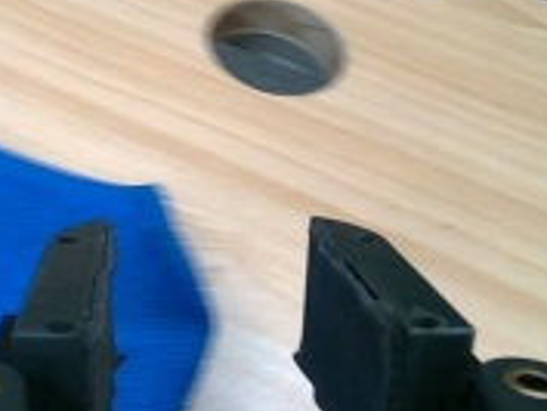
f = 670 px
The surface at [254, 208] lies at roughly 20 cm from the camera.
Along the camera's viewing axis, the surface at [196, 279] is 18 cm out.
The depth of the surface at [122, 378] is 16 cm.
